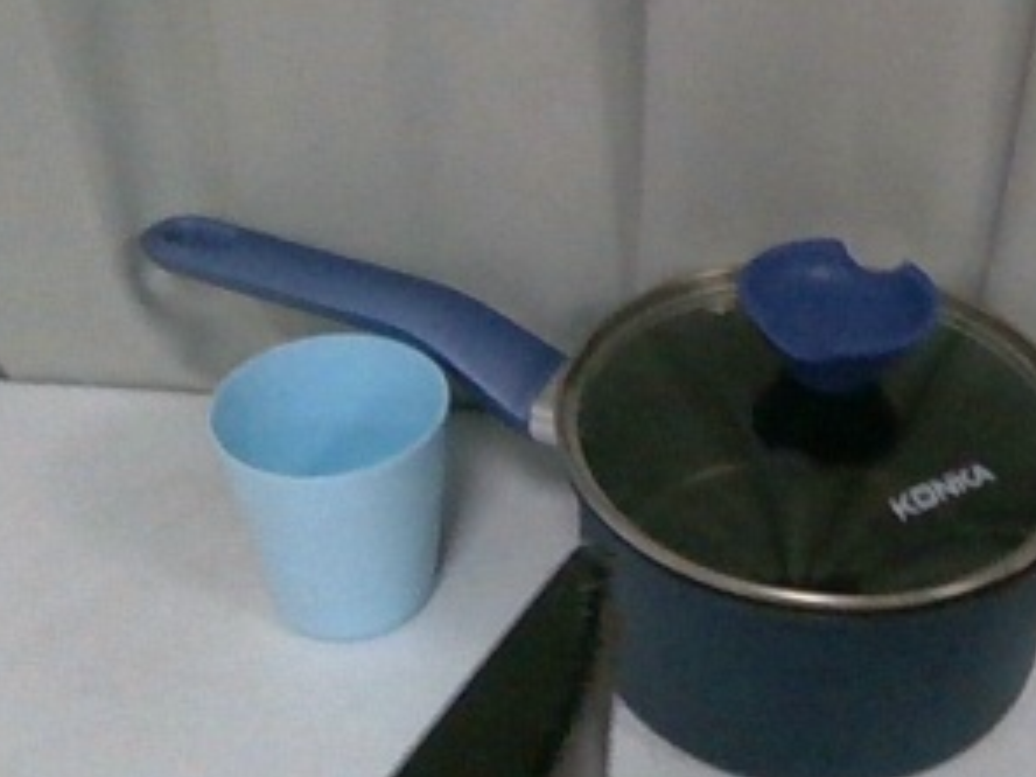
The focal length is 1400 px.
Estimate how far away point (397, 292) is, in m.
0.50
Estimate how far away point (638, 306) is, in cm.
50.0
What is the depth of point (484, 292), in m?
0.53
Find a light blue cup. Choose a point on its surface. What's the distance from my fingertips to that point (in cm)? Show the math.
Where the fingertips would meet: at (831, 559), depth: about 10.2 cm
Light blue cup: at (327, 421), depth: about 49.2 cm
Ahead = object depth - fingertip depth = 49.2 - 10.2 = 39.0 cm
Right of the fingertips: about -14.4 cm
Down from the fingertips: about 3.4 cm
Straight-line distance = sqrt(ahead^2 + right^2 + down^2) = sqrt(39.0^2 + (-14.4)^2 + 3.4^2) = 41.7 cm
